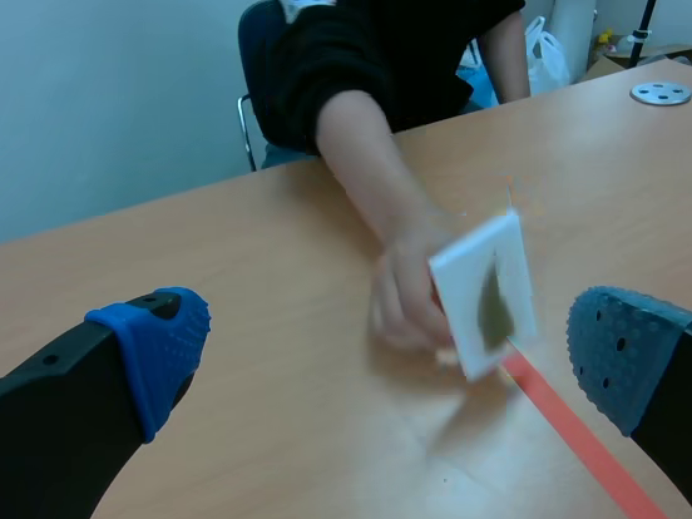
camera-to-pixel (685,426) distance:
0.077 m.
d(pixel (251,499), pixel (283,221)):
0.305 m.
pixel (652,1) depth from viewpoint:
1.471 m.
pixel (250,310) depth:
0.436 m.
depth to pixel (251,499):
0.304 m.
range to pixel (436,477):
0.304 m.
